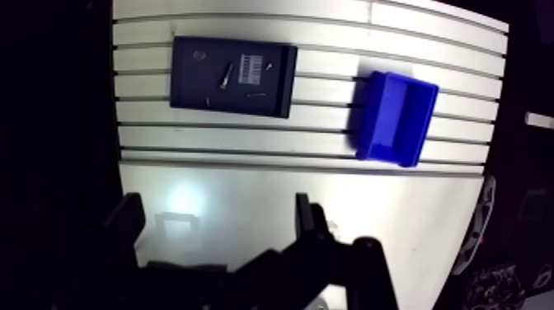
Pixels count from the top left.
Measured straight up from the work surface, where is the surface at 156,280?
48.4 cm
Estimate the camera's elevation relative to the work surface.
55.8 cm
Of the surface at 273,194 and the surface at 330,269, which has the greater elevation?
the surface at 330,269
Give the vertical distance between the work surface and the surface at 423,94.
4.1 cm
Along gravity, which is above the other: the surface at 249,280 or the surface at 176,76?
the surface at 249,280
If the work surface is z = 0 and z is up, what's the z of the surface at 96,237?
45.9 cm
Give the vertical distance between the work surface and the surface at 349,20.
0.0 cm
